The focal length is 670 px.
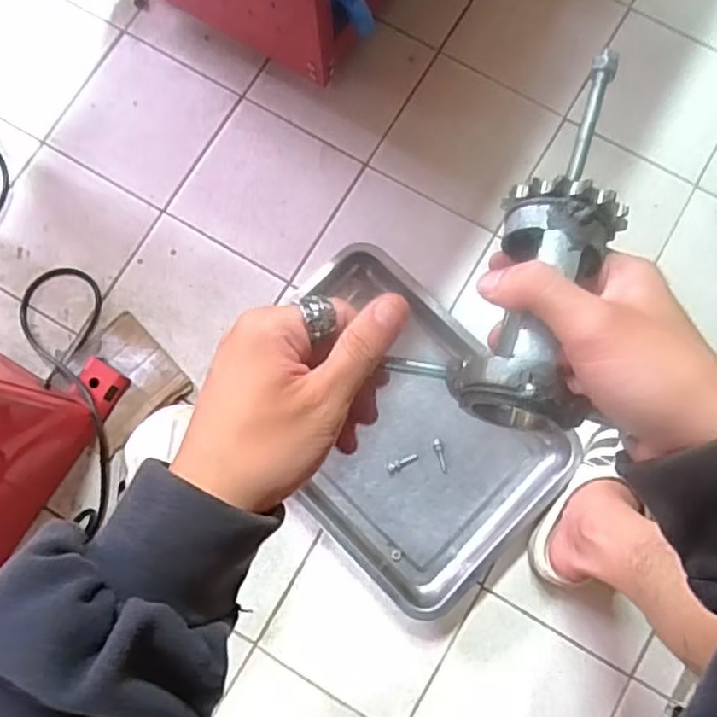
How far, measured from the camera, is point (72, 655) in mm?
227

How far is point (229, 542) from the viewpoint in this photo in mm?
265

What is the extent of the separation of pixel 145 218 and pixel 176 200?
1.96 inches

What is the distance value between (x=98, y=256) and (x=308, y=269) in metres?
0.293

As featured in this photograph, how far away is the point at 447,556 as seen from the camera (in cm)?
82.8

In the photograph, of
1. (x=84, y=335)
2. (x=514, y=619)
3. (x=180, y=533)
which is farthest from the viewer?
(x=84, y=335)

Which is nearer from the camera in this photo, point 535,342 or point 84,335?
point 535,342

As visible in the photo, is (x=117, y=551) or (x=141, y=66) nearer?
(x=117, y=551)

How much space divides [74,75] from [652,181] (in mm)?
863

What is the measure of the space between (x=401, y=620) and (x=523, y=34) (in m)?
0.850

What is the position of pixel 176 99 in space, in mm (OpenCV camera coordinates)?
(-269, -382, 993)

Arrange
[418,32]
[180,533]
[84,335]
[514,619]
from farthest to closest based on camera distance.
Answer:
1. [418,32]
2. [84,335]
3. [514,619]
4. [180,533]

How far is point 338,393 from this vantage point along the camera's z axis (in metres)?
0.290

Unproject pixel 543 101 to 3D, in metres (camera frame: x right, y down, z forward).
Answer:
(0.272, -0.379, 0.990)

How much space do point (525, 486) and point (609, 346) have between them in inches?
24.24

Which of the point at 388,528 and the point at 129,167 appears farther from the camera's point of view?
the point at 129,167

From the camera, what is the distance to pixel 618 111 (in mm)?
1044

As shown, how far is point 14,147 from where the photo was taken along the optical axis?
0.976 metres

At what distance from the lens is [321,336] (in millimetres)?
311

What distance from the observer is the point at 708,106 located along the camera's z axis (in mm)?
975

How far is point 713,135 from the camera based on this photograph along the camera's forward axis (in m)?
0.973

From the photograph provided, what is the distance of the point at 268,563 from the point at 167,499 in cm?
60.7

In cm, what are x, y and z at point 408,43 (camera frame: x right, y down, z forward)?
(7.5, -47.2, 100.7)
